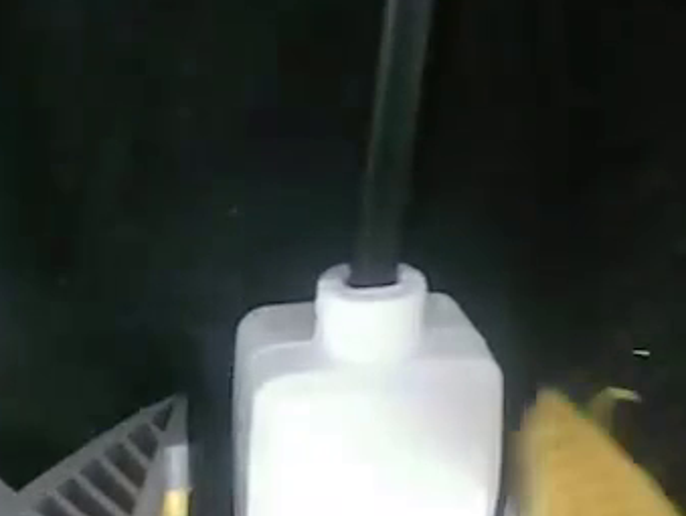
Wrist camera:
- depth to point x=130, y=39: 94mm
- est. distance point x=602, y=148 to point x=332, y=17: 36mm
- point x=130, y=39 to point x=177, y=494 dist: 55mm
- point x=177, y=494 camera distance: 112mm
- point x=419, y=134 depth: 105mm
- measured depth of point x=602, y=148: 110mm
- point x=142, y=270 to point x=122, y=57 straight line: 26mm
